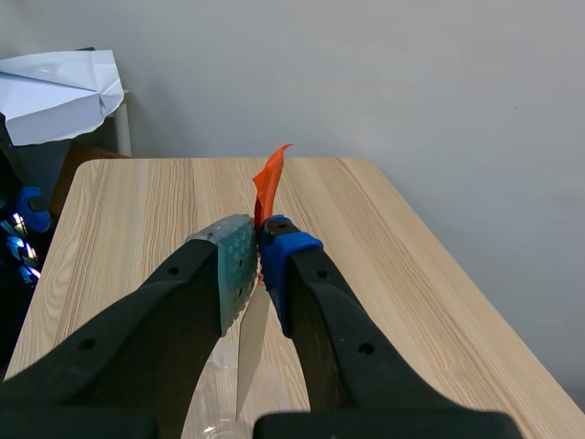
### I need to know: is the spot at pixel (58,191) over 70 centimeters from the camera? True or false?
true

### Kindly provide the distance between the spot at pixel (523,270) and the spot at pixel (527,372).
approximately 47.0 centimeters

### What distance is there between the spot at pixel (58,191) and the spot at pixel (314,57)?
approximately 78.7 centimeters

